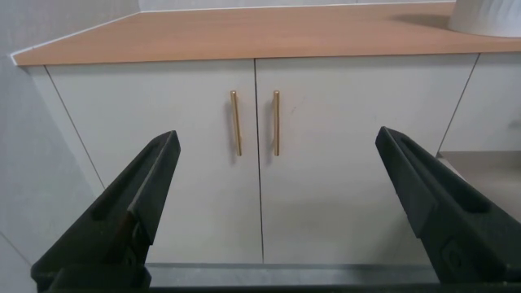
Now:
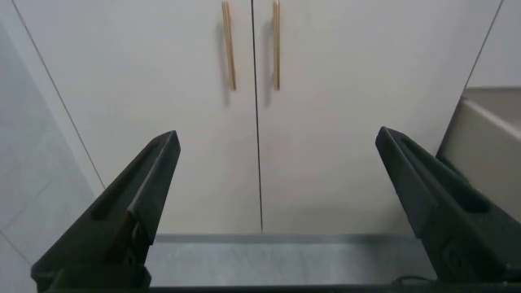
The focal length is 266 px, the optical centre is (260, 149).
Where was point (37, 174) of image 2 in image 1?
[68, 224]
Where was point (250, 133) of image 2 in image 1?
[253, 184]
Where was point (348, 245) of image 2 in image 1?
[343, 271]
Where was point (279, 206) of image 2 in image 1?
[279, 241]
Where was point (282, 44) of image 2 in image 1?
[281, 118]
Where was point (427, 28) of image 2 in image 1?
[405, 107]
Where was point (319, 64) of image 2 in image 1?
[313, 133]
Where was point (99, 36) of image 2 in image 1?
[124, 111]
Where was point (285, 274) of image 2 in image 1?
out of view
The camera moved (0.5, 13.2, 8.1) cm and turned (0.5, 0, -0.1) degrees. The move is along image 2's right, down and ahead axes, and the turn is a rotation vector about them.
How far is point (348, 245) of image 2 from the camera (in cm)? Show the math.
In image 1: (343, 271)
Lens distortion: small
Without the rotation = (343, 271) rotated by (-0.5, 0, 0.1) degrees = (343, 274)
Disparity in y = 274 - 245 = 29 px
Pixels from centre = 274 - 149 = 125 px
Depth = (focal length * move down - pixels from centre * move ahead) / disparity = (266 * 13.2 - 125 * 8.1) / 29 = (3511.2 - 1012.5) / 29 = 2498.7 / 29 = 86.2 cm
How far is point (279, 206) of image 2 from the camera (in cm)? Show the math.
In image 1: (279, 241)
Lens distortion: small
Without the rotation = (279, 241) rotated by (-0.5, 0, 0.1) degrees = (279, 244)
Disparity in y = 244 - 206 = 38 px
Pixels from centre = 244 - 149 = 95 px
Depth = (focal length * move down - pixels from centre * move ahead) / disparity = (266 * 13.2 - 95 * 8.1) / 38 = (3511.2 - 769.5) / 38 = 2741.7 / 38 = 72.1 cm
